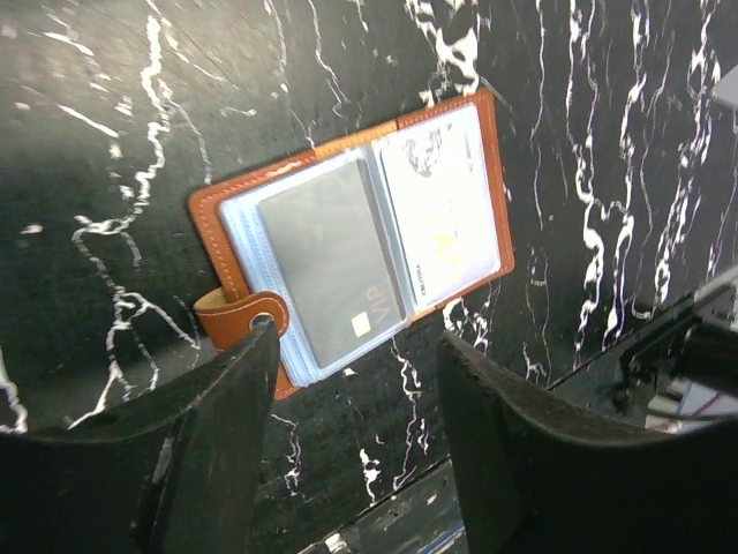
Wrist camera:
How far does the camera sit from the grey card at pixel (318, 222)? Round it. 19 cm.
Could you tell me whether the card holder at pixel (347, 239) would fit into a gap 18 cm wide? Yes.
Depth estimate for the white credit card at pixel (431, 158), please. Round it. 22 cm.
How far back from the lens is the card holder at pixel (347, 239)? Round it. 20 cm.
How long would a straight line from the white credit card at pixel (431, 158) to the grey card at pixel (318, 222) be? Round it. 7 cm.
